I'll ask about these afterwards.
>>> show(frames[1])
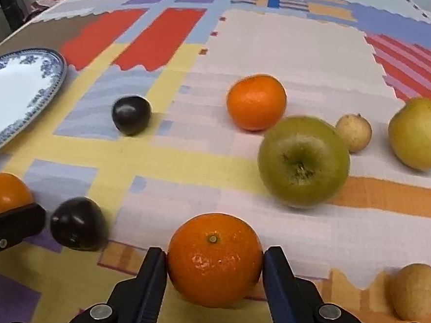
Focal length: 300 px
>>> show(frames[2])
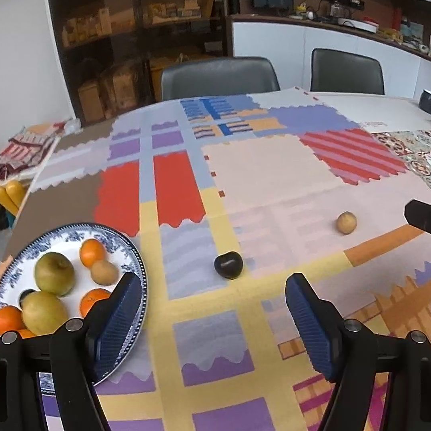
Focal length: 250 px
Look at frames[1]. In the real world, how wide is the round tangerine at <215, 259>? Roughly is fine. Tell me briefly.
Around 4 cm across.
